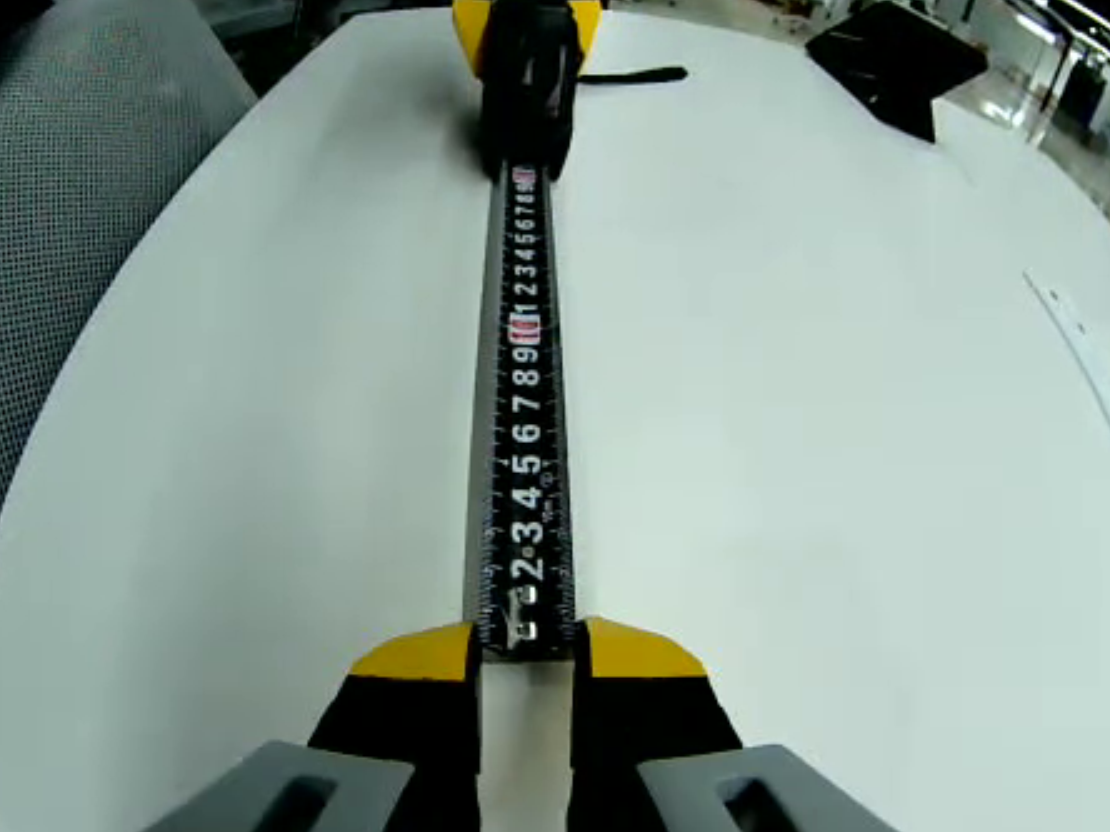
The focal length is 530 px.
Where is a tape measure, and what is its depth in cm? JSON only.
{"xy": [526, 538], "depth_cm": 13.0}
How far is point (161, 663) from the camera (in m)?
0.105
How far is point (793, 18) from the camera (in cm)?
300.6
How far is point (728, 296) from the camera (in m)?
0.207
